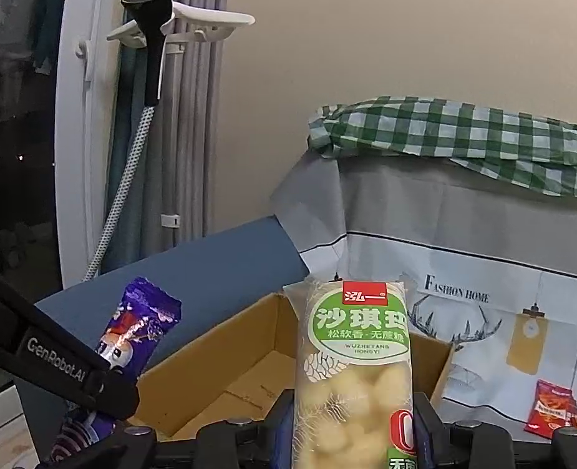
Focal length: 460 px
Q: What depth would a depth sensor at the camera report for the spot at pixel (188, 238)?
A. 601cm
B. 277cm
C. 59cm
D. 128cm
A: D.
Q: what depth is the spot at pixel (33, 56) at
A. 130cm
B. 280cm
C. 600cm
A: A.
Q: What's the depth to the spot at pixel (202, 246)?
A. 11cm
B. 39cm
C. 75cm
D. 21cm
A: C.
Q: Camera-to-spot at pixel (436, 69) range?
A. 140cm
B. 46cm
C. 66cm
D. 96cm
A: D.
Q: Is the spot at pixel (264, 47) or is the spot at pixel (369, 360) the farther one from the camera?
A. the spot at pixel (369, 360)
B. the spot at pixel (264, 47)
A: B.
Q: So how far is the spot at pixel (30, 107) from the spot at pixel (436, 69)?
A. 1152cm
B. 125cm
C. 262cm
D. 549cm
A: B.
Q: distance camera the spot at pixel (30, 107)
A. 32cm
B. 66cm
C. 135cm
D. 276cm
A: C.
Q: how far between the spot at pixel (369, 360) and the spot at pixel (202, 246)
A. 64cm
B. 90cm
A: A.
